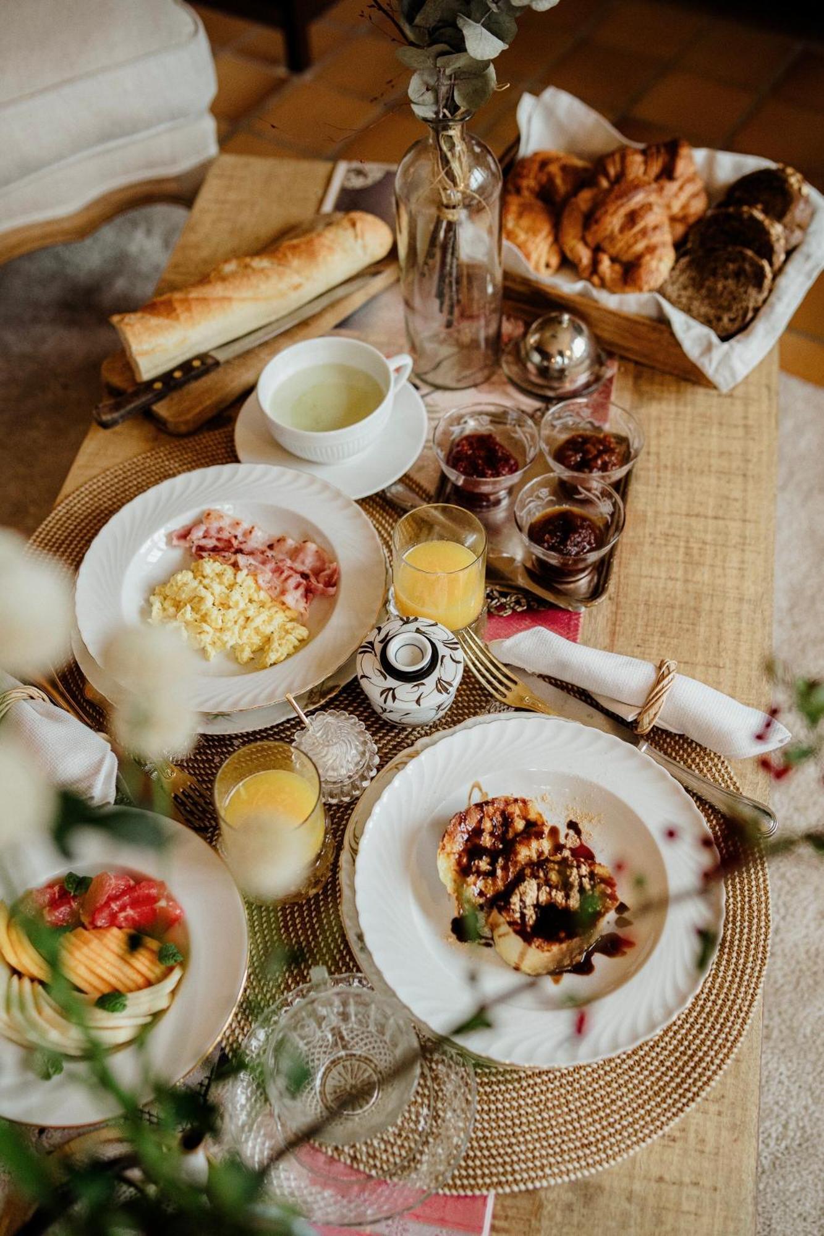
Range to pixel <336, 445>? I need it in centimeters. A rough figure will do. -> ~111 cm
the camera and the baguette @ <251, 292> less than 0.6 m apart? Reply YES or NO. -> NO
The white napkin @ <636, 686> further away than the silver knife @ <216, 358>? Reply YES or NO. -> NO
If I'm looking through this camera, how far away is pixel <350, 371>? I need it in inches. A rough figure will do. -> ~46 in
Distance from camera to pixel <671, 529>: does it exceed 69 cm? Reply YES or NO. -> YES
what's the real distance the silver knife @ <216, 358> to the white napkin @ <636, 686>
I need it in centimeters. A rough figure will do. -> ~51 cm
